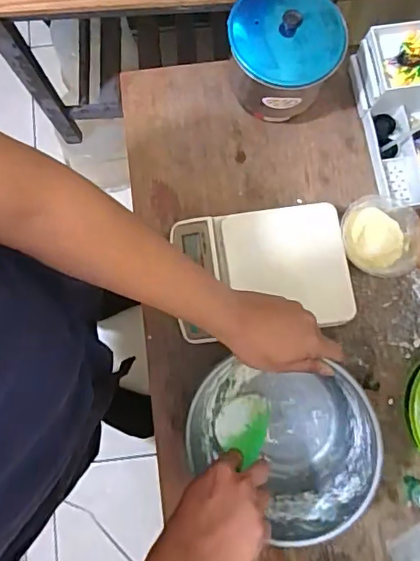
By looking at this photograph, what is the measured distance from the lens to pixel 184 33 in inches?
57.59

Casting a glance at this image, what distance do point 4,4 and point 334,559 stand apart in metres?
0.809

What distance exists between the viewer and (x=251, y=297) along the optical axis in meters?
0.562

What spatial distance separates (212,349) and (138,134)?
12.10 inches

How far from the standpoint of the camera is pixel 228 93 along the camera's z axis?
71.7 cm

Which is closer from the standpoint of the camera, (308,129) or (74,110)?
(308,129)

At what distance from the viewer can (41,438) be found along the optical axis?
39.2cm

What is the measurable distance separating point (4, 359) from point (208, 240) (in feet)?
1.149

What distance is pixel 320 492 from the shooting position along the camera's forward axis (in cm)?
64.1

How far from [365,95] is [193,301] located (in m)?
0.398

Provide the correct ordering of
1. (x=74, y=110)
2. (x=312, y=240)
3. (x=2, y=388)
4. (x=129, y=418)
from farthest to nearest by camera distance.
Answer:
(x=129, y=418), (x=74, y=110), (x=312, y=240), (x=2, y=388)

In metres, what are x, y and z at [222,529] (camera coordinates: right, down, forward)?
(0.009, 0.213, 0.503)

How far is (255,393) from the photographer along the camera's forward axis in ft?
2.218

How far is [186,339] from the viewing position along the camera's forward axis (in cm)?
67.6

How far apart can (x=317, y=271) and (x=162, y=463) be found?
0.300 meters

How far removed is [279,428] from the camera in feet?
2.247

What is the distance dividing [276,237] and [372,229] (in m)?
0.127

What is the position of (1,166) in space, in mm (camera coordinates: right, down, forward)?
(-143, -78, 340)

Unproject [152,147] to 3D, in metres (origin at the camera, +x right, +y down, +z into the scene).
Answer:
(-0.081, -0.188, 0.704)

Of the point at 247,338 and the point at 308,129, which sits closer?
the point at 247,338

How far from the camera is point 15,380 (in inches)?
15.02

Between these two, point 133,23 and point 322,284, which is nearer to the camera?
point 322,284

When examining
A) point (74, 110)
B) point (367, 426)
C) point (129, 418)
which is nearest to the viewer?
point (367, 426)
